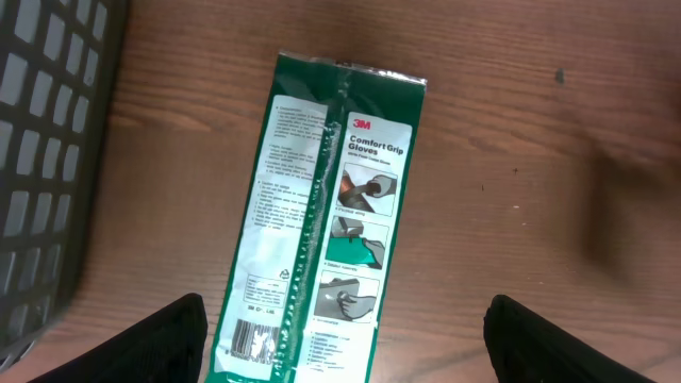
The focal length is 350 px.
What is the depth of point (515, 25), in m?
0.34
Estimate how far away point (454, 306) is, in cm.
31.3
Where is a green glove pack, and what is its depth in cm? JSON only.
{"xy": [296, 334], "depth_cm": 28.2}
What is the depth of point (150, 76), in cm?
30.1
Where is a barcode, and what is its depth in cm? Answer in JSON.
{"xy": [253, 339], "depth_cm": 27.8}
